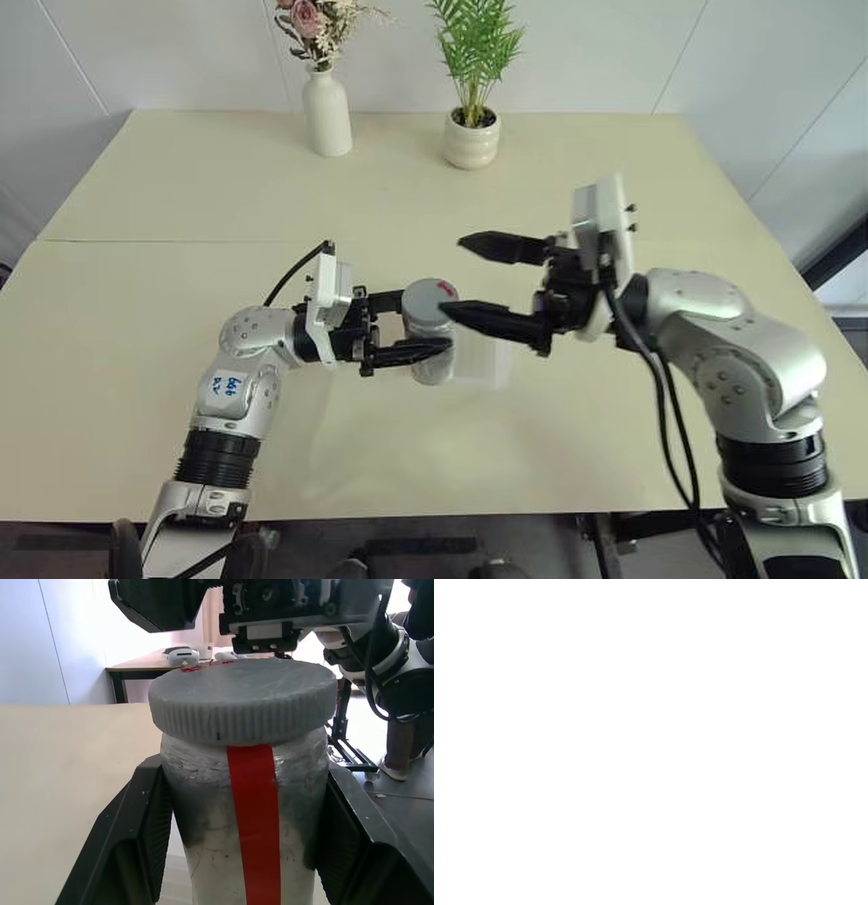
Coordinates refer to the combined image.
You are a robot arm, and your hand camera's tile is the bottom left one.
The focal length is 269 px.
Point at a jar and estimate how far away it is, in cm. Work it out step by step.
Position in the image: (251, 852)
Opposite edges: (167, 781), (326, 781)
Span in pixels = 326 - 167 = 159 px
Real span: about 4.2 cm
Depth = focal length * real span / span in pixels = 269 * 4.2 / 159 = 7.1 cm
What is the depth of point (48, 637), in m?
0.831
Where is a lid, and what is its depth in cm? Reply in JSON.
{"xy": [241, 701], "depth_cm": 5.5}
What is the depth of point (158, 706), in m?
0.064
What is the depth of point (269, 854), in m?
0.068
